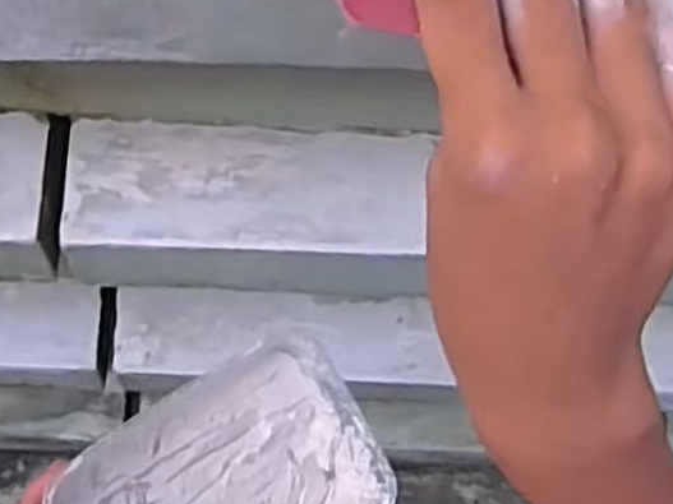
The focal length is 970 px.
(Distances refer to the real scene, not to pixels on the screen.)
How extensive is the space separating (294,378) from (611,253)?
0.284 metres

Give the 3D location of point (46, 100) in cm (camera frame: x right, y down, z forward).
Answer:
(-18.3, -9.5, 60.6)

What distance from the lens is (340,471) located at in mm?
538

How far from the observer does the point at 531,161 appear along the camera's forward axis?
0.252 metres

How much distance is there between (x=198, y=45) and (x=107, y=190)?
235 mm

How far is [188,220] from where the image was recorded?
1.988 feet

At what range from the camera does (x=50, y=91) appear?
59.7 cm

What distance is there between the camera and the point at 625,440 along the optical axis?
0.990 feet

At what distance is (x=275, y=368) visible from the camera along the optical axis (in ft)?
1.723

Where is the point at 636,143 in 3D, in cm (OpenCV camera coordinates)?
(7.6, -2.7, 26.0)

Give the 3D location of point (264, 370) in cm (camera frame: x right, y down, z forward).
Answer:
(-4.0, 6.5, 52.3)

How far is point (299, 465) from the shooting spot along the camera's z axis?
531 millimetres

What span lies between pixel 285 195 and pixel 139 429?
0.189 metres

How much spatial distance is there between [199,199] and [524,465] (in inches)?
13.76

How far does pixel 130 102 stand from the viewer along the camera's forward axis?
24.04 inches

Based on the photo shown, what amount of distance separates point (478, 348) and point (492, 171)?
0.061 meters

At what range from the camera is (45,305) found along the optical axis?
857mm

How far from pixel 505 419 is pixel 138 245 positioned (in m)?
0.347
